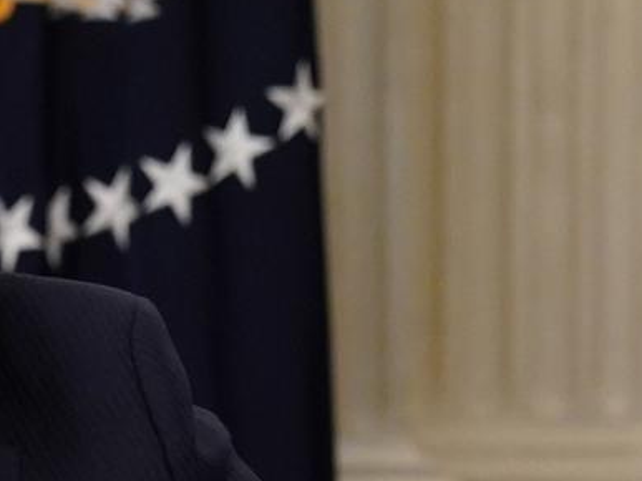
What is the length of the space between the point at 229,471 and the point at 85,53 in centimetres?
314

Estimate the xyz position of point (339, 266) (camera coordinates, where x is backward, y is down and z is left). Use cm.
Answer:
(-801, 4, -3)

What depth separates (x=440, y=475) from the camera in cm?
793

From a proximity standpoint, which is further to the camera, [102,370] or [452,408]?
[452,408]

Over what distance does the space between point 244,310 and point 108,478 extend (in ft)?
11.0

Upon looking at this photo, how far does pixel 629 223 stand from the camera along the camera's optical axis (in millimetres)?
8111

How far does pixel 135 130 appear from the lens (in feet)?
23.1

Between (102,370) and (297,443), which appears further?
(297,443)

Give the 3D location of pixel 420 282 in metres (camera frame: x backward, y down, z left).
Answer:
(-8.16, 0.06, -0.14)

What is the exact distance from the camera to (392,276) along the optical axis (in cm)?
800

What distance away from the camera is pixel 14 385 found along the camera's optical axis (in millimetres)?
3911

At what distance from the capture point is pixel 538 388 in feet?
26.8

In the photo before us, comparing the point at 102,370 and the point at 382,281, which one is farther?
the point at 382,281

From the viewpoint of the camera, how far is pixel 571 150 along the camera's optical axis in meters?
8.13

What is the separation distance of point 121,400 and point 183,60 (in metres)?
3.17

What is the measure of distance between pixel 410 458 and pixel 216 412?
75cm

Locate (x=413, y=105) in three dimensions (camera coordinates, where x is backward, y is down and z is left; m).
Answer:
(-8.09, -0.19, -0.13)

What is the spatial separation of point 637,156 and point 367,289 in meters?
0.44

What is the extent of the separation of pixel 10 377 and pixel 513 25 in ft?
13.8

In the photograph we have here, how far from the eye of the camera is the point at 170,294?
7101mm

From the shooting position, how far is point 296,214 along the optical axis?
7138 mm
